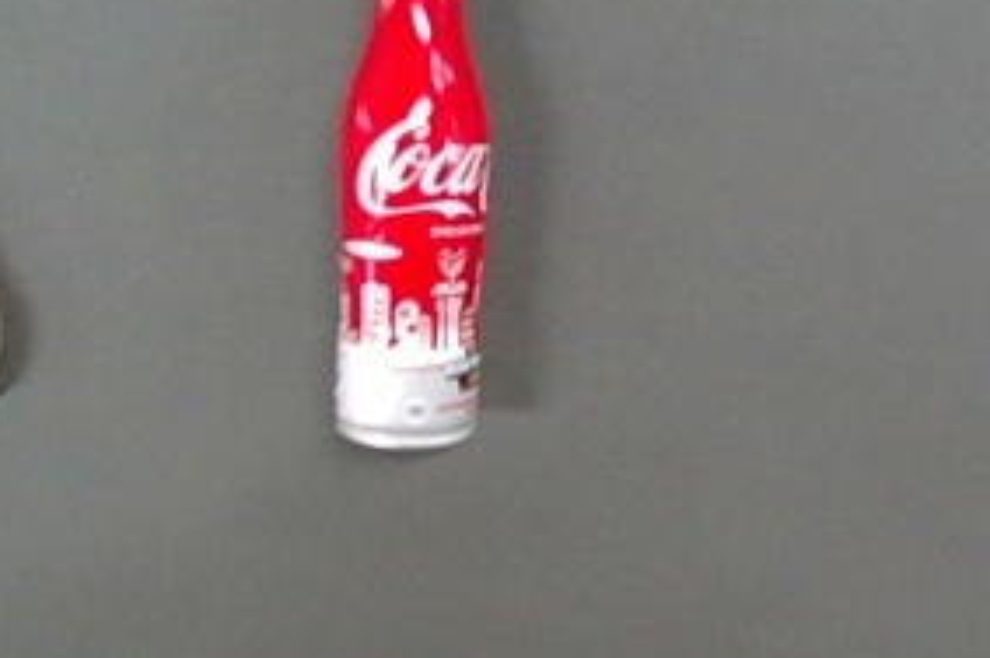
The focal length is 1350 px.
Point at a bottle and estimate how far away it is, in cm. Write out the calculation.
Location: (418, 131)
Opposite edges: (340, 170), (487, 172)
Apparent span = sqrt((487 - 340)^2 + (172 - 170)^2) = 147 px
Physical span: about 4.9 cm
Distance from the camera = focal length * physical span / apparent span = 1350 * 4.9 / 147 = 45.0 cm
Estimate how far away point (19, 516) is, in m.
0.53
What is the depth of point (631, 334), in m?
0.52
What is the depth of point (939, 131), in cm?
49.9
